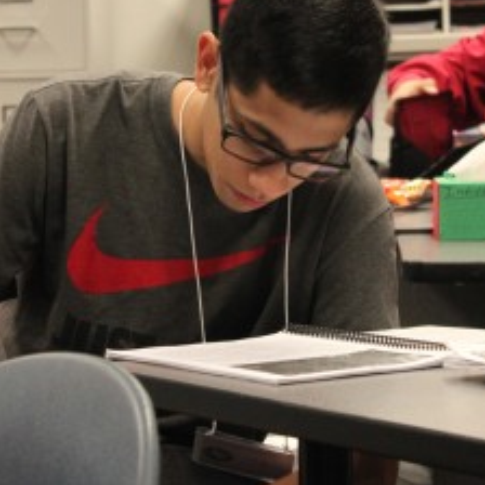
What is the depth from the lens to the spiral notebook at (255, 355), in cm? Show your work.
Opposite edges: (105, 355), (447, 355)
Actual span parallel to the image plane ≈ 28.5 cm
Apparent span = 447 - 105 = 342 px
Focal length ≈ 1470 px
Distance from the camera = focal length · actual span / apparent span = 1470 · 28.5 / 342 = 122.5 cm
